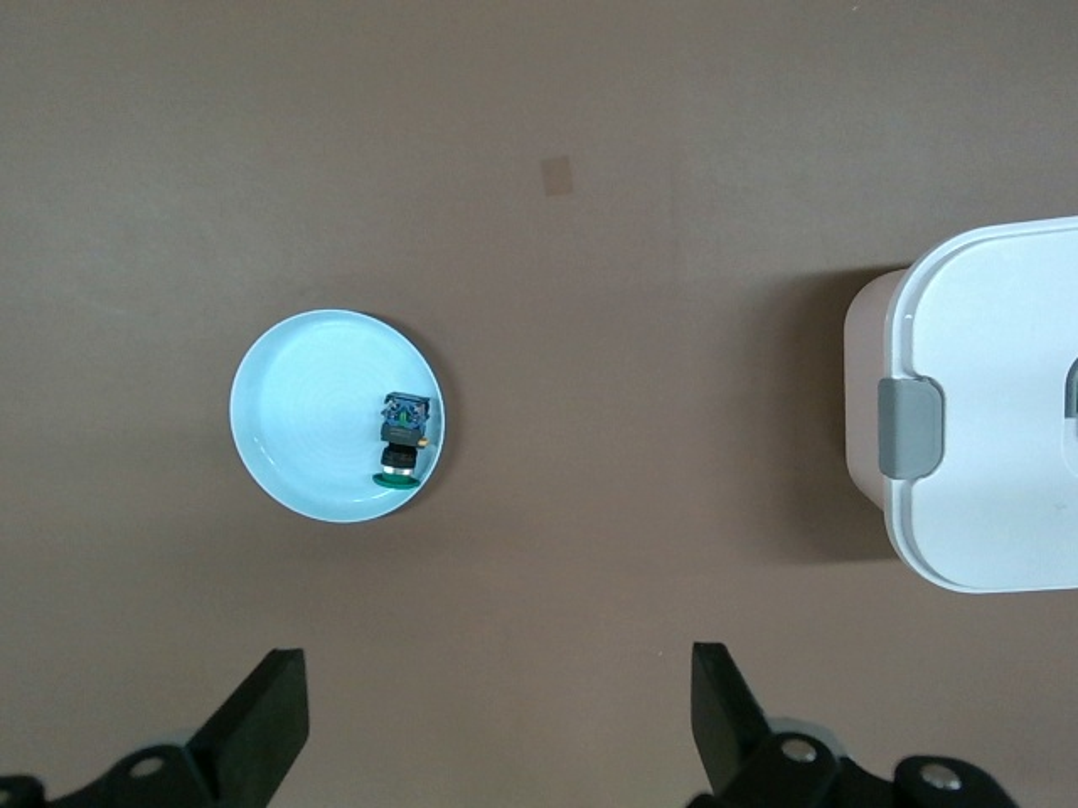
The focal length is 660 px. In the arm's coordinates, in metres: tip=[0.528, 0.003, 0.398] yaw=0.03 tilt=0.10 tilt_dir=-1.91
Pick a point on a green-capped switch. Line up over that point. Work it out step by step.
Green-capped switch: pixel (400, 446)
Going straight down, the gripper lands at: (549, 397)
Offset right in the picture ≈ -0.124 m
Offset up in the picture ≈ -0.034 m
Picture right, in the arm's axes = (cos(yaw), sin(yaw)) = (cos(0.03), sin(0.03)) = (1.000, 0.030)
Picture up, in the arm's axes = (-sin(yaw), cos(yaw)) = (-0.030, 1.000)
Move = offset right · picture right + offset up · picture up = -0.124 · (1.000, 0.030) + (-0.034) · (-0.030, 1.000) = (-0.123, -0.038) m
Target = tip + move = (0.528, 0.003) + (-0.123, -0.038) = (0.405, -0.035) m
Distance to move = √((-0.123)² + (-0.038)²) = 0.129 m
Lined up already (within 0.02 m)? 0.129 ≥ 0.02, so no
